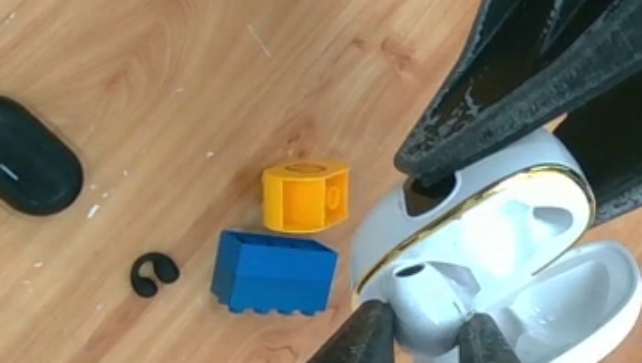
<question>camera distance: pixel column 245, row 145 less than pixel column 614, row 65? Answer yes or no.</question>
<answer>No</answer>
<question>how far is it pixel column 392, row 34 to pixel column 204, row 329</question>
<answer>Roughly 22.1cm</answer>
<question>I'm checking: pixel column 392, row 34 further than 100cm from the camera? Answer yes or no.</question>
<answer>No</answer>
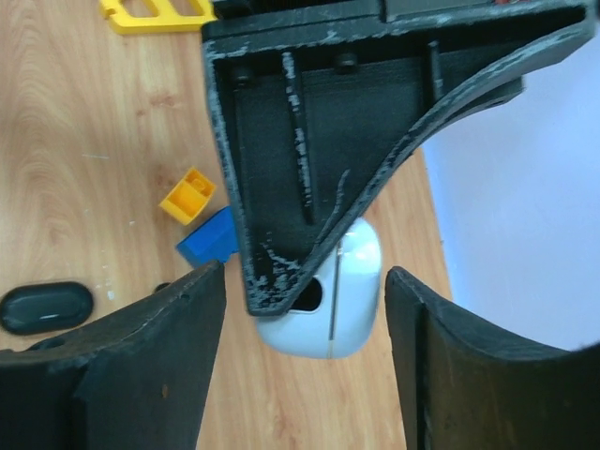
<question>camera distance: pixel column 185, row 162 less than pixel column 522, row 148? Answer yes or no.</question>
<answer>Yes</answer>
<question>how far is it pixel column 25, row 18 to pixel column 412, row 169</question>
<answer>Roughly 52.2cm</answer>
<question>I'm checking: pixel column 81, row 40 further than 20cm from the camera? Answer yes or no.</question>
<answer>Yes</answer>
